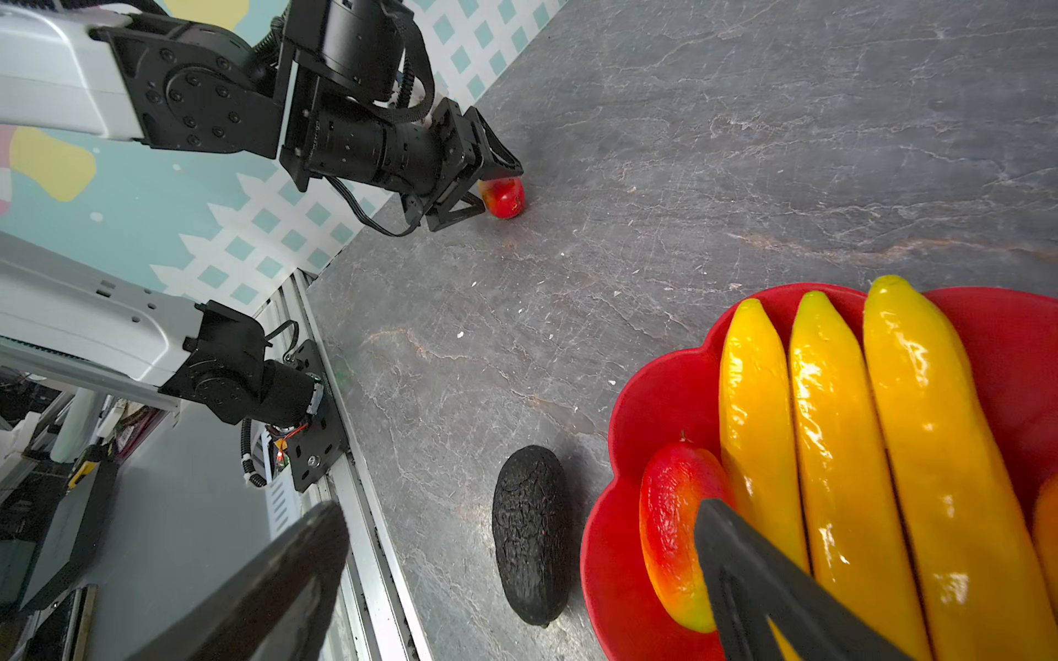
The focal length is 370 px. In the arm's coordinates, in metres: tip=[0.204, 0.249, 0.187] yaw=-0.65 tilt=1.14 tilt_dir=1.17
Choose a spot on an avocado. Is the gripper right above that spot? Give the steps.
Avocado: at (530, 499)
Where the gripper would land: (640, 562)
Error right in the image ≈ -0.058 m
Error up in the image ≈ 0.032 m
Image right, in the arm's axes = (cos(yaw), sin(yaw)) = (cos(-0.65), sin(-0.65)) = (0.796, -0.605)
Image up, in the arm's axes = (-sin(yaw), cos(yaw)) = (0.605, 0.796)
Move = error right × image right + error up × image up = -0.058 × (0.796, -0.605) + 0.032 × (0.605, 0.796) = (-0.027, 0.061) m
New position = tip + move = (0.204, 0.249) + (-0.027, 0.061) = (0.177, 0.310) m
Distance to move = √((-0.027)² + 0.061²) = 0.067 m
Lined up (within 0.02 m)? 0.067 ≥ 0.02, so no
